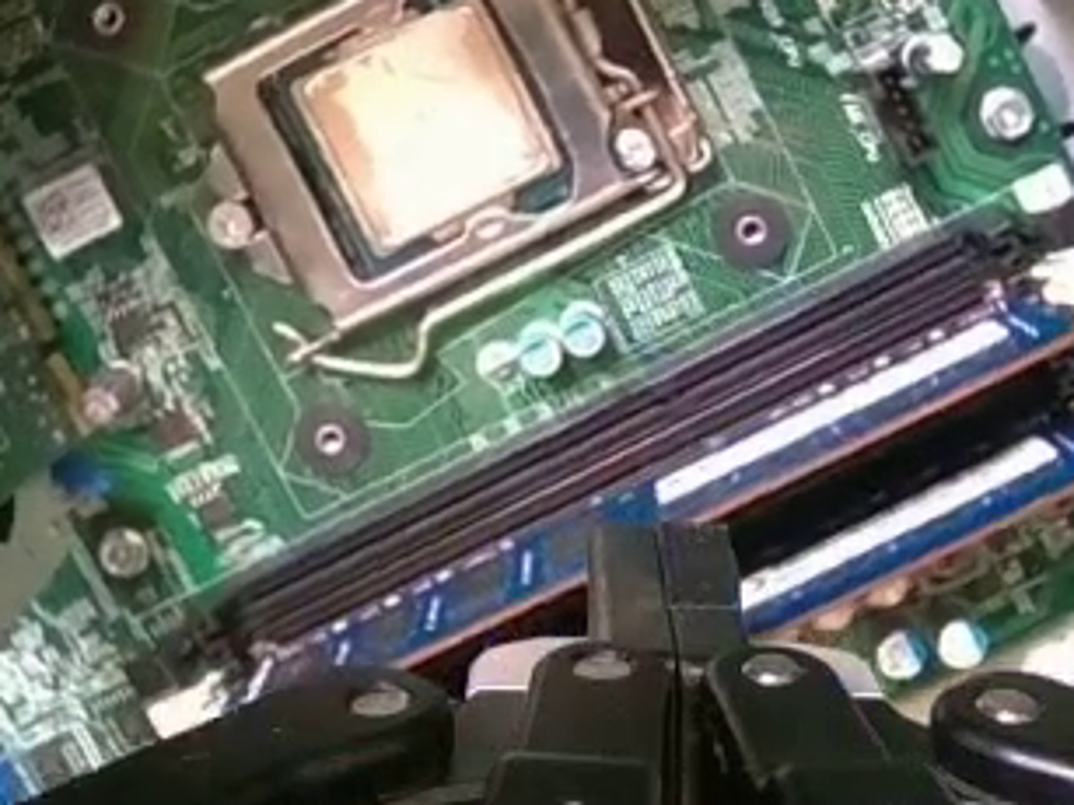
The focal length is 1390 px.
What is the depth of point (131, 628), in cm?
22.7
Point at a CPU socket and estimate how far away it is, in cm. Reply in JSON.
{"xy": [449, 124], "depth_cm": 21.3}
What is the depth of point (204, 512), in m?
0.224
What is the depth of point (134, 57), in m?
0.217
